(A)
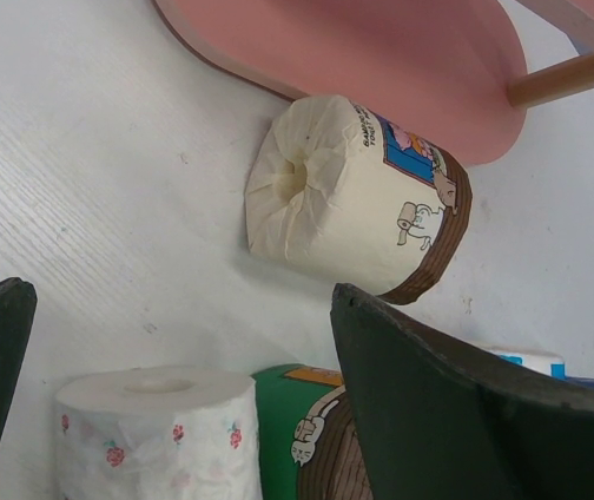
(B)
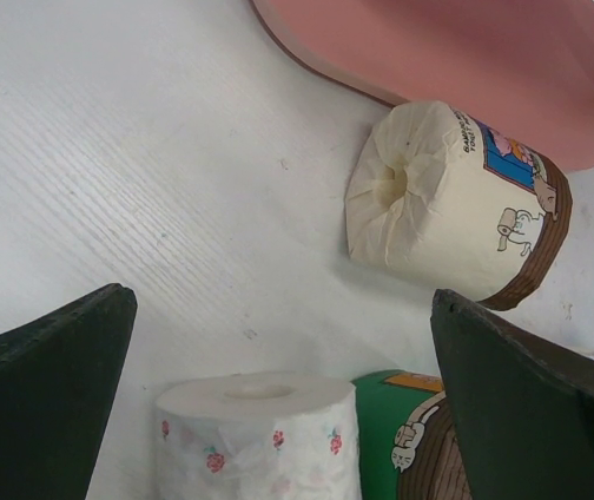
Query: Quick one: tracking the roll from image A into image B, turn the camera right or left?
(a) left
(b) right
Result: (b)
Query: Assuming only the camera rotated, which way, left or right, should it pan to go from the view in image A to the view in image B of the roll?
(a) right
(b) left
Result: (b)
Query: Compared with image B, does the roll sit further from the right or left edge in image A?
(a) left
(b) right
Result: (b)
